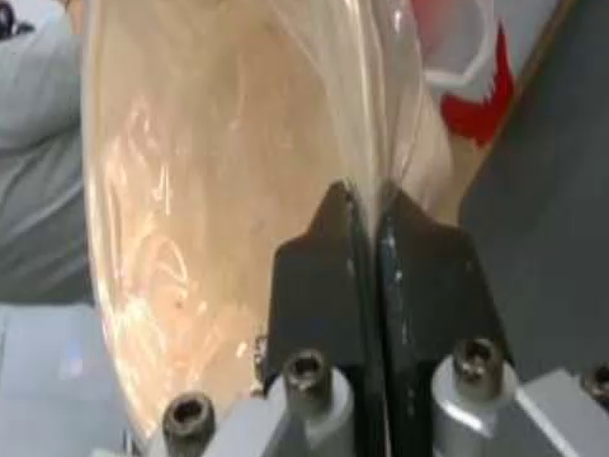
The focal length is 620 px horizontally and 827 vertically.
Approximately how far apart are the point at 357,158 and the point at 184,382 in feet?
0.325

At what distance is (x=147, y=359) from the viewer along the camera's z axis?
0.677ft

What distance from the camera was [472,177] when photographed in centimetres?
67.2

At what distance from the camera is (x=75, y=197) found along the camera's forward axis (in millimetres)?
1043

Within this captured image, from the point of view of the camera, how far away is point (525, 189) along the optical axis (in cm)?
59.4

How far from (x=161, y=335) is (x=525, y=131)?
48.6 cm

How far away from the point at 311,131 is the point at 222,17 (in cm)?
3.8

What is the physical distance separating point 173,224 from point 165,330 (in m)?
0.027

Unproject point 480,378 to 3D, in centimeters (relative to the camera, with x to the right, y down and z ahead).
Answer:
(2.6, 1.7, 9.3)

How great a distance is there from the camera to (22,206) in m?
1.006

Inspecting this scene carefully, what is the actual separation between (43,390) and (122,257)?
261.1cm

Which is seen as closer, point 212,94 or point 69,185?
point 212,94

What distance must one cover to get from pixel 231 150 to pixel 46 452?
256.8 centimetres

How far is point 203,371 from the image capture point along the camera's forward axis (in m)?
0.201

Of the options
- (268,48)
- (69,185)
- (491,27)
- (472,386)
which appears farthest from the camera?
(69,185)

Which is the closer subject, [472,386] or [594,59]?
[472,386]

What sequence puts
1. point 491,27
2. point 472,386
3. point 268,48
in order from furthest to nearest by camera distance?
point 491,27, point 268,48, point 472,386

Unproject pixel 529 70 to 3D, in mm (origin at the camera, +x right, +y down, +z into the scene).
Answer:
(224, -118, 602)

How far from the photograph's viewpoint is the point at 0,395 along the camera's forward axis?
2.486 meters

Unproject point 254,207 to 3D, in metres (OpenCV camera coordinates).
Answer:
(-0.016, -0.005, 0.200)

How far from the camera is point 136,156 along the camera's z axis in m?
0.211

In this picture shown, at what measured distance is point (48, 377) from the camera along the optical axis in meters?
2.603

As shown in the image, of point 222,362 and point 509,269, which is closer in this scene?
point 222,362
